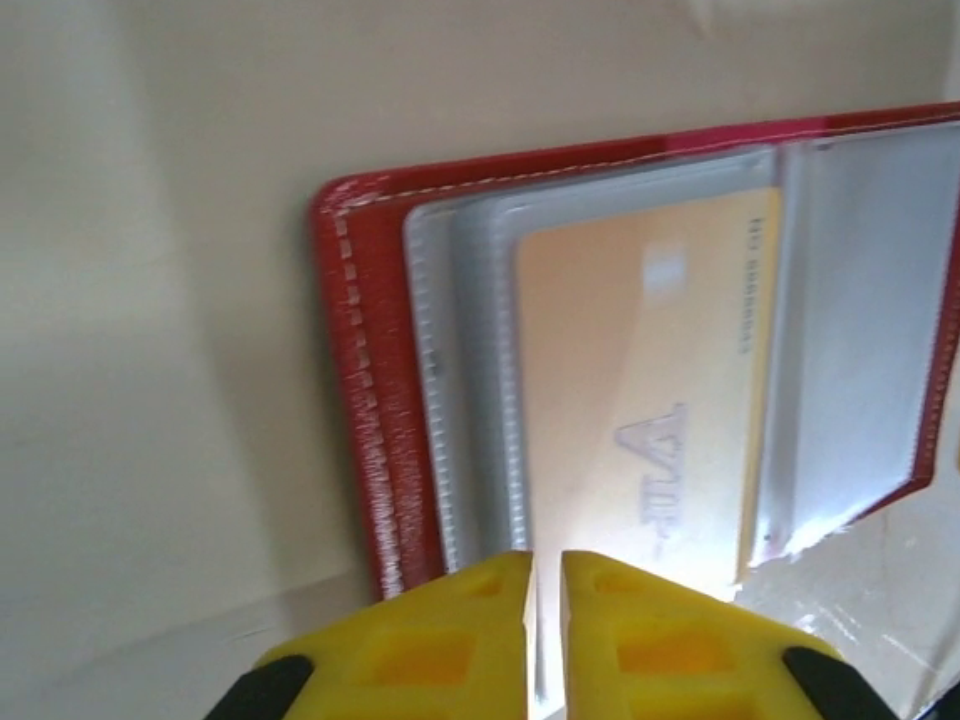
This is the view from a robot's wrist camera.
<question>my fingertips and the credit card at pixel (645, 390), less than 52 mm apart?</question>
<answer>yes</answer>
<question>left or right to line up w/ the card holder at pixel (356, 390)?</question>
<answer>left</answer>
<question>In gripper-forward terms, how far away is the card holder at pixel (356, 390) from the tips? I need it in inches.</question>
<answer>0.3</answer>
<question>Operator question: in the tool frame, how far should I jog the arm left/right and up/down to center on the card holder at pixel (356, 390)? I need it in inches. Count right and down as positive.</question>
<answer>-1.0, -1.1</answer>
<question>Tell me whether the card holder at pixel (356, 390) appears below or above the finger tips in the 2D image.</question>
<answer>above</answer>
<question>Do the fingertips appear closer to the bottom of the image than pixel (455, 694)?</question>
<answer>no</answer>
